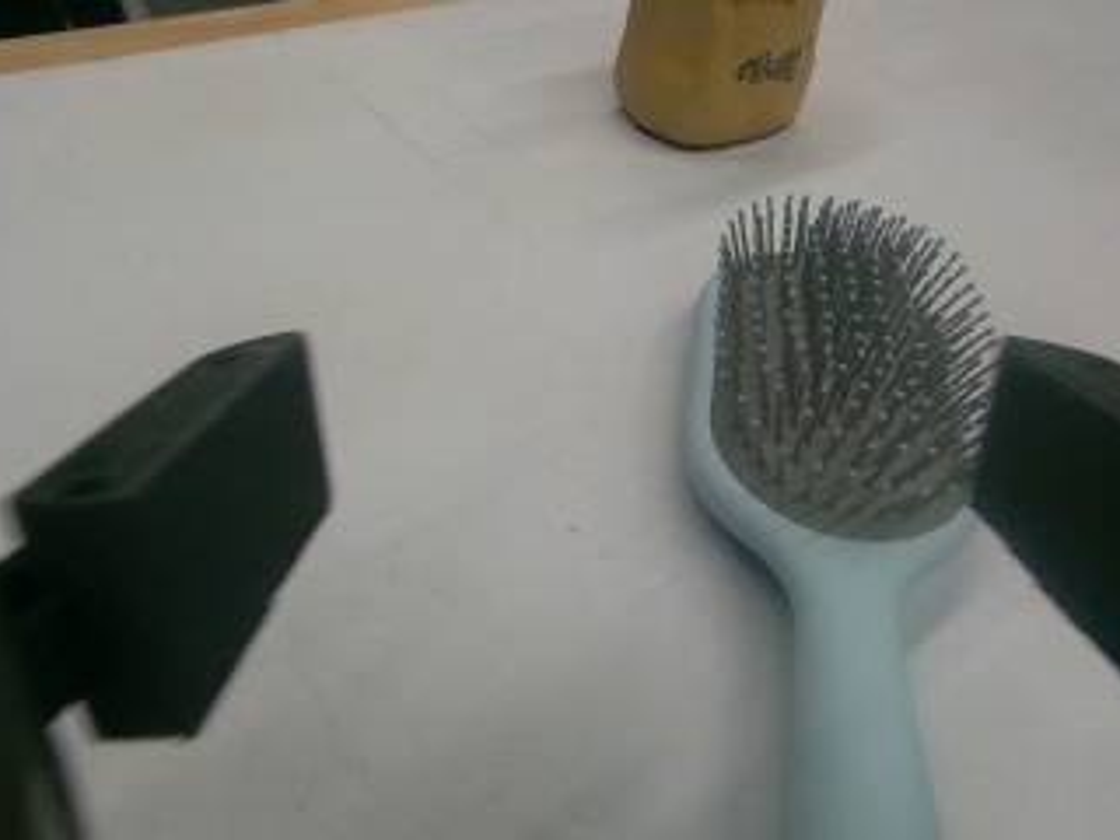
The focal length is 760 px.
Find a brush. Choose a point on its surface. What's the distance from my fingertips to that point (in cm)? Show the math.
Where the fingertips would meet: at (647, 388), depth ≈ 10.8 cm
Brush: at (838, 411), depth ≈ 16.9 cm
Forward = object depth - fingertip depth = 16.9 - 10.8 = 6.1 cm
Right of the fingertips ≈ 4.5 cm
Down from the fingertips ≈ 0.2 cm
Straight-line distance = √(forward² + right² + down²) = √(6.1² + 4.5² + 0.2²) = 7.6 cm
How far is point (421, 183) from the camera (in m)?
0.279
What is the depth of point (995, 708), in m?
0.155
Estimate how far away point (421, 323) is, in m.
0.224
